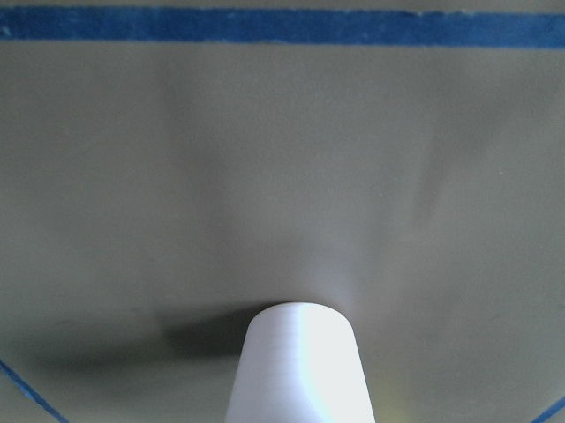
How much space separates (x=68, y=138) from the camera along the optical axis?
0.144 metres

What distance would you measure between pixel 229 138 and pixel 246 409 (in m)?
0.110

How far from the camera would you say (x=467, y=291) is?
202 mm

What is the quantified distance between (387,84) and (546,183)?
76 mm

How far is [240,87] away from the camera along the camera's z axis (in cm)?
12.8

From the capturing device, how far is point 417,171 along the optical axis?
14.9cm

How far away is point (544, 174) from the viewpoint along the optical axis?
0.489 feet

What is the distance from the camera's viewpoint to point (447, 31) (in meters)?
0.114

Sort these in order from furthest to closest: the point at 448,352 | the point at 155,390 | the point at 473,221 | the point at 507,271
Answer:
the point at 155,390 > the point at 448,352 > the point at 507,271 > the point at 473,221

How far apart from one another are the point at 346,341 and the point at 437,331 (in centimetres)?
6.4

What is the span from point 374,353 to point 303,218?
12.7cm

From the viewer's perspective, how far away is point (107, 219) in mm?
173

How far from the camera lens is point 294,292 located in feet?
0.679

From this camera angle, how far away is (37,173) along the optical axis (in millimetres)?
156

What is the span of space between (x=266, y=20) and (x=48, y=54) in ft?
0.218

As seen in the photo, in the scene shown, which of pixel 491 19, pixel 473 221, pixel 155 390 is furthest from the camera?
pixel 155 390

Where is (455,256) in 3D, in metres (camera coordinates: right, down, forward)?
(0.077, 0.021, 0.183)

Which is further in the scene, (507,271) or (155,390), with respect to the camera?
(155,390)

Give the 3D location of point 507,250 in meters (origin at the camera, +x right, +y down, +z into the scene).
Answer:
(0.098, 0.018, 0.179)

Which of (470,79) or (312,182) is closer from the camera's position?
(470,79)

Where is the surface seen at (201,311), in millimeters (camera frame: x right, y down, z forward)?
(-45, 55, 222)

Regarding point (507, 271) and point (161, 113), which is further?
point (507, 271)

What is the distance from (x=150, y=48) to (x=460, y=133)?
10.3 cm
